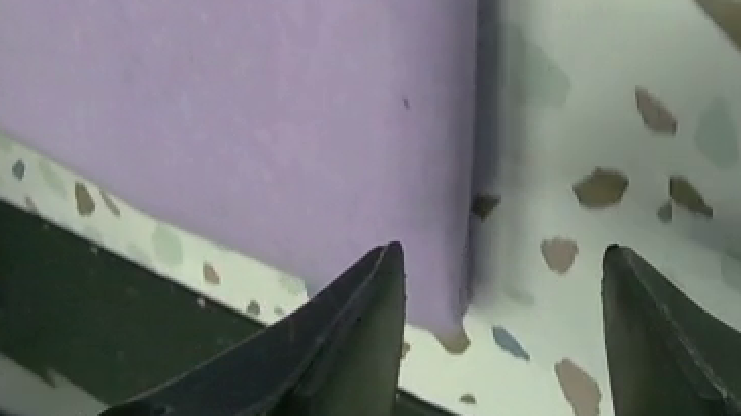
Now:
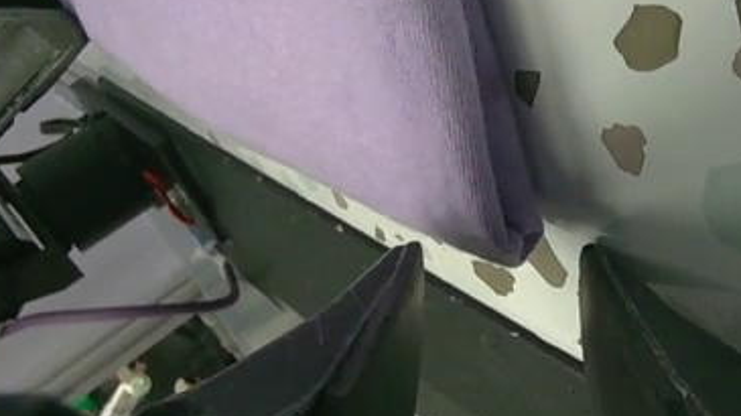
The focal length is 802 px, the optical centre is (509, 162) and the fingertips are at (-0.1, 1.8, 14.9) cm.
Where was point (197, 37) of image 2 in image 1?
[176, 133]
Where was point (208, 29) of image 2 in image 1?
[194, 129]
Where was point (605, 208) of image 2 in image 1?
[527, 295]
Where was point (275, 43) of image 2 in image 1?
[279, 154]
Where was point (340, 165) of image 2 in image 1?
[315, 251]
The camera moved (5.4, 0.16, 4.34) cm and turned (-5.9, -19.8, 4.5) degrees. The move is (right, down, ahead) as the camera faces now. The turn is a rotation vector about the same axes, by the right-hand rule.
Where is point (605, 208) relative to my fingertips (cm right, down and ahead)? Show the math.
Match in image 1: (527, 295)
Lens distortion: small
With the camera's turn undone = (527, 295) rotated by (5.9, 19.8, -4.5) degrees = (824, 204)
Shift in x = 824 - 605 = 219 px
Pixels from centre = 824 - 509 = 315 px
Depth = (focal length × move right - pixels from centre × move ahead) / shift = (802 × 5.4 - 315 × 4.34) / 219 = (4330.8 - 1367.1) / 219 = 2963.7 / 219 = 13.5 cm
Right of the camera = (x - centre x) × depth / focal length = (605 - 509) × 13.5 / 802 = 1.6 cm
Down from the camera = (y - centre y) × depth / focal length = (208 - 162) × 13.5 / 802 = 0.8 cm
From the fingertips = (right, down, depth) - fingertips = (1.6, 0.8, 13.5) - (-0.1, 1.8, 14.9) = (1.7, -1.0, -1.4) cm
Between the fingers? maybe
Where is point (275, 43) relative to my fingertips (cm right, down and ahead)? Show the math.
Match in image 1: (279, 154)
Lens distortion: small
With the camera's turn undone = (279, 154) rotated by (5.9, 19.8, -4.5) degrees = (559, 79)
Shift in x = 559 - 275 = 284 px
Pixels from centre = 559 - 509 = 50 px
Depth = (focal length × move right - pixels from centre × move ahead) / shift = (802 × 5.4 - 50 × 4.34) / 284 = (4330.8 - 217) / 284 = 4113.8 / 284 = 14.5 cm
Right of the camera = (x - centre x) × depth / focal length = (275 - 509) × 14.5 / 802 = -4.2 cm
Down from the camera = (y - centre y) × depth / focal length = (43 - 162) × 14.5 / 802 = -2.2 cm
From the fingertips = (right, down, depth) - fingertips = (-4.2, -2.2, 14.5) - (-0.1, 1.8, 14.9) = (-4.1, -4.0, -0.4) cm
Between the fingers? no
